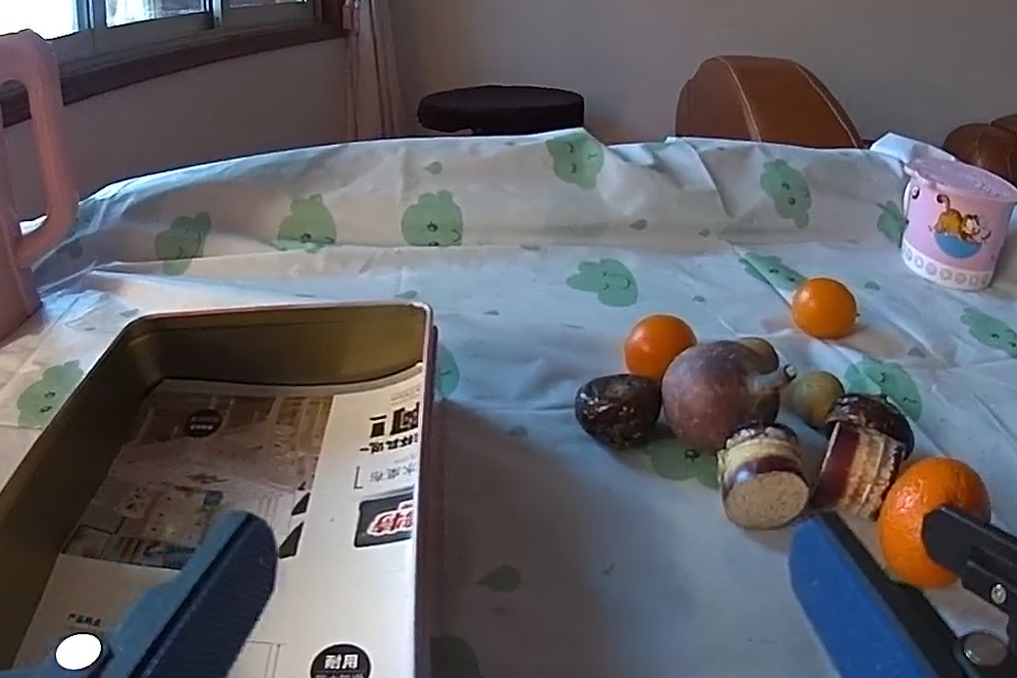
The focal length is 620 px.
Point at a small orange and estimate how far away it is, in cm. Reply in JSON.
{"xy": [935, 481], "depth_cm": 17.2}
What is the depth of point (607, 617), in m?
0.181
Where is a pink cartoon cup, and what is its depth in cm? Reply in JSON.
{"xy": [958, 210], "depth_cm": 37.9}
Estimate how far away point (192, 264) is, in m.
0.389
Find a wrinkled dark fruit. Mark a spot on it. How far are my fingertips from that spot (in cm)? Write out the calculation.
Where the fingertips would meet: at (529, 502), depth ≈ 13.1 cm
Wrinkled dark fruit: at (619, 408), depth ≈ 24.4 cm
Ahead = object depth − fingertip depth = 24.4 − 13.1 = 11.3 cm
Right of the fingertips ≈ 3.5 cm
Down from the fingertips ≈ -0.8 cm
Total distance = √(ahead² + right² + down²) = √(11.3² + 3.5² + (-0.8)²) = 11.9 cm
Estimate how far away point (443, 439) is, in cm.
25.4
